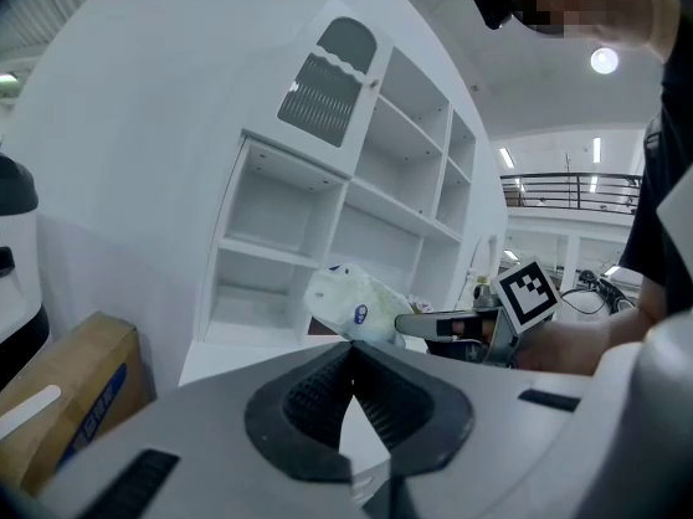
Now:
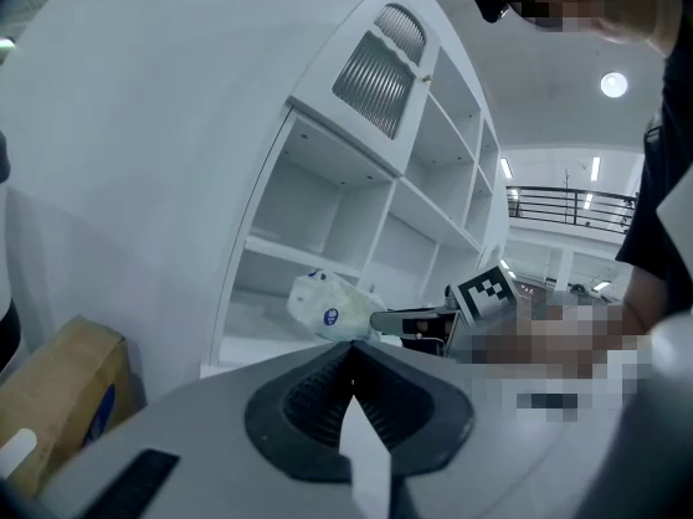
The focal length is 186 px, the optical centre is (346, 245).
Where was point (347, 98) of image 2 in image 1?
[291, 120]
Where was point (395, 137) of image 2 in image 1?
[342, 144]
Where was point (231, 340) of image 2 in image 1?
[216, 325]
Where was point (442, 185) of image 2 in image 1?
[414, 180]
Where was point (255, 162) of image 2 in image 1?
[221, 182]
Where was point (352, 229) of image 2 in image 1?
[317, 228]
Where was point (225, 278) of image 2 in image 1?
[206, 271]
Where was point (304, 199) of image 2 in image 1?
[280, 205]
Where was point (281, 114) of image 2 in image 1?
[238, 143]
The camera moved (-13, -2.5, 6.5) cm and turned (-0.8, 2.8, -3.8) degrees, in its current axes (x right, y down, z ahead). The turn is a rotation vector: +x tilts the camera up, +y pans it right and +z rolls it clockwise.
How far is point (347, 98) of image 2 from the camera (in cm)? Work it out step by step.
Same point in image 1: (291, 120)
Lens distortion: too large to triangulate
Depth by eye ≈ 31.4 cm
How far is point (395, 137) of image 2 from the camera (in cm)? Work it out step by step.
Same point in image 1: (342, 144)
Lens distortion: too large to triangulate
Depth by eye ≈ 39.4 cm
